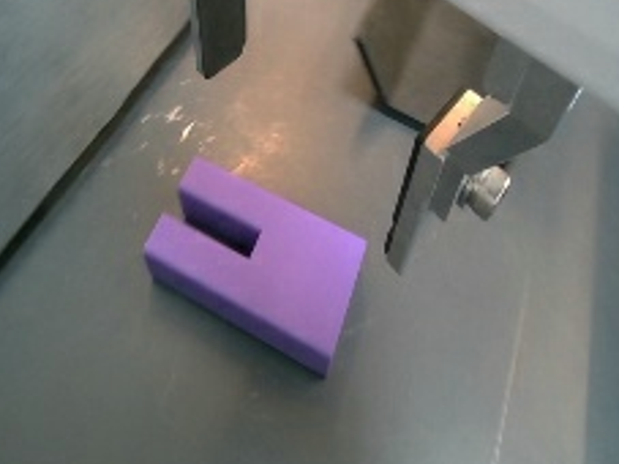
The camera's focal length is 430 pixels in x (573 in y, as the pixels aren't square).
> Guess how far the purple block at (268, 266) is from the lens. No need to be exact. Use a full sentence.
The purple block at (268, 266) lies at roughly 21 centimetres from the camera.
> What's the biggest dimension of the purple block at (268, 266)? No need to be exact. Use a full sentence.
Tip to tip, the purple block at (268, 266) measures about 10 centimetres.
